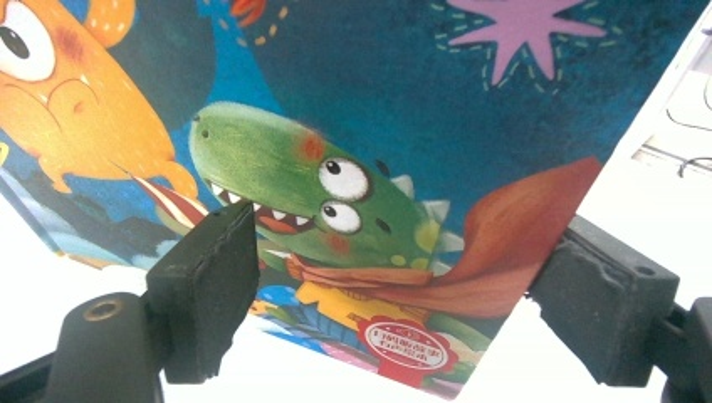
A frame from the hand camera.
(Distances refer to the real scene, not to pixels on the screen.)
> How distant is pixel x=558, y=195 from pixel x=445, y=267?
0.031 m
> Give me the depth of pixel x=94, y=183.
0.129 m
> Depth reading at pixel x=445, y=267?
0.088 m
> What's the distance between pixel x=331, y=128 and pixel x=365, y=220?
0.024 m
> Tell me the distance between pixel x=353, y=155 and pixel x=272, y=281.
0.068 m
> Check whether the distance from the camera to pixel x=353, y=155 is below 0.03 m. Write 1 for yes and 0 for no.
0
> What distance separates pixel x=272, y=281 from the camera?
0.126 m
